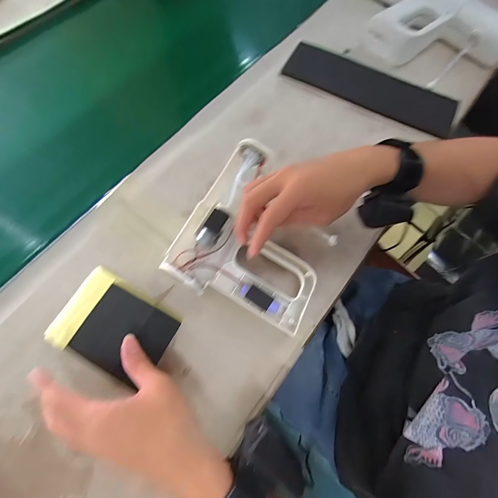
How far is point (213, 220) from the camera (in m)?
0.339
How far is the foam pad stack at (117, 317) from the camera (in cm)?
33.6
